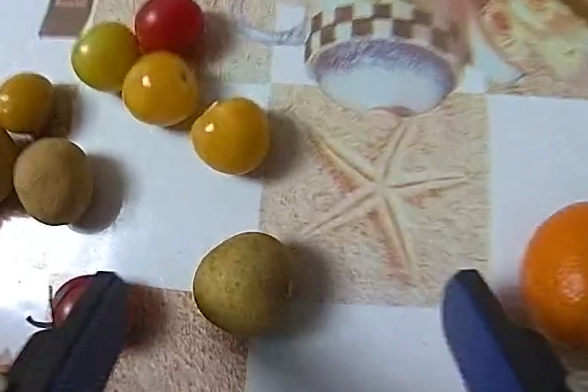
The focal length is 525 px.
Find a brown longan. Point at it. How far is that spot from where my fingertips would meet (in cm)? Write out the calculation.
Where the fingertips would meet: pixel (288, 289), depth ~ 12.9 cm
Brown longan: pixel (245, 283), depth ~ 12.1 cm
Forward = object depth - fingertip depth = 12.1 - 12.9 = -0.8 cm
Right of the fingertips ~ -1.0 cm
Down from the fingertips ~ -0.4 cm
Distance = sqrt(forward**2 + right**2 + down**2) = sqrt((-0.8)**2 + (-1.0)**2 + (-0.4)**2) = 1.3 cm
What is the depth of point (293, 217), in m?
0.146
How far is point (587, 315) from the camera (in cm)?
10.7
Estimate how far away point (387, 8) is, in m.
0.161
